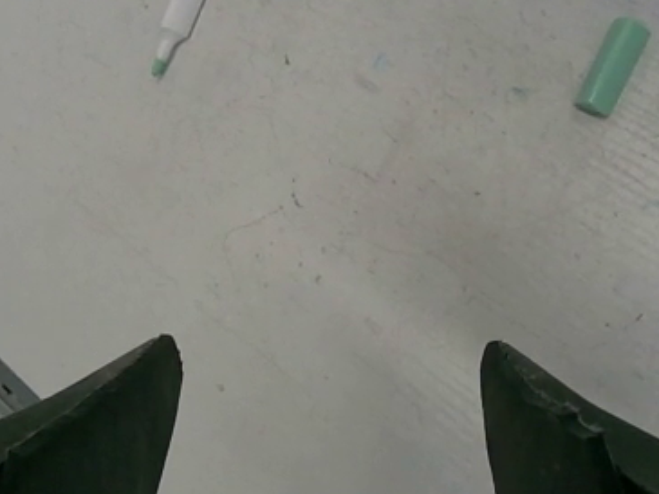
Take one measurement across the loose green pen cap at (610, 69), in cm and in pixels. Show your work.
Physical span ~ 3.3 cm
Opposite edges: (588, 114), (635, 20)
Span in the image = sqrt((635 - 588)**2 + (114 - 20)**2) = 105 px
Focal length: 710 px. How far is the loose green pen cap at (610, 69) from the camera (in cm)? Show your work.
Depth = focal length * physical span / span in the image = 710 * 3.3 / 105 = 22.3 cm
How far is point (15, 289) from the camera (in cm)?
35.1
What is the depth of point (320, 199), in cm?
28.4
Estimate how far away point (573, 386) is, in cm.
24.8
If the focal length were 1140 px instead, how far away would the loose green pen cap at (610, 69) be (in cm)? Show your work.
Depth = focal length * physical span / span in the image = 1140 * 3.3 / 105 = 35.8 cm
